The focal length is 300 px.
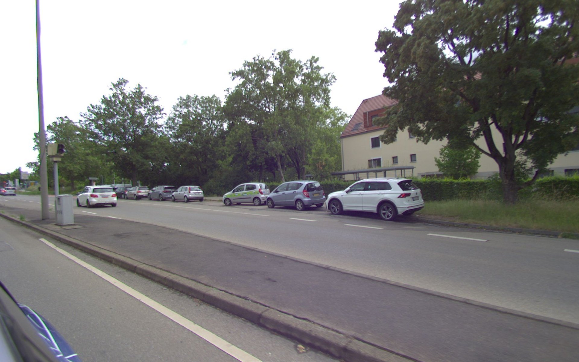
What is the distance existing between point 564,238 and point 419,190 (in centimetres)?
480

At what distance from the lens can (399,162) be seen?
122 feet

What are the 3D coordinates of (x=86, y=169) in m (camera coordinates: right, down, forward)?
(-45.59, -2.28, 69.15)

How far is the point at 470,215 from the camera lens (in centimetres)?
1174

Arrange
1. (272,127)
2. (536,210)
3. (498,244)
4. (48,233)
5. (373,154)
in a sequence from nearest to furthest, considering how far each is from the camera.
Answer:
(498,244), (48,233), (536,210), (272,127), (373,154)

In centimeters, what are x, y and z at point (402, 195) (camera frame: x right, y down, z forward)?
(461, 60, 1177)

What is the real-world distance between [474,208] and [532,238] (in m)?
4.57

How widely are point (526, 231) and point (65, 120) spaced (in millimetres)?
84901

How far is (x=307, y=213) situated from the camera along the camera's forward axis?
1650cm

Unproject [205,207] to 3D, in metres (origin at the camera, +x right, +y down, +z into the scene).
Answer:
(-6.17, 2.04, 23.26)

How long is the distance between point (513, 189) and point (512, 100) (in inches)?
150

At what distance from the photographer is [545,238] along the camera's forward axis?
8288mm

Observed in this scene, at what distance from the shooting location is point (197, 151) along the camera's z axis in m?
40.4

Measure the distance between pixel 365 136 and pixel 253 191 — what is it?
25.0 metres

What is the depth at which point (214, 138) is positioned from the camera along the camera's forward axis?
5284 cm

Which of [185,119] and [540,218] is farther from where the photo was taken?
[185,119]

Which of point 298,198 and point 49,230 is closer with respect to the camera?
point 49,230

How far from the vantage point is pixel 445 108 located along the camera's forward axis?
12454mm

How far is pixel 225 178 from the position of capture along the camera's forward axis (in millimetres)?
41225

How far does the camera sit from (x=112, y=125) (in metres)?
37.9

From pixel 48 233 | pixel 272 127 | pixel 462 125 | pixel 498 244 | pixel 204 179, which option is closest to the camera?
pixel 498 244

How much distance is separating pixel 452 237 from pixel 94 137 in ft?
145

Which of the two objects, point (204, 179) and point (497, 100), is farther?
point (204, 179)
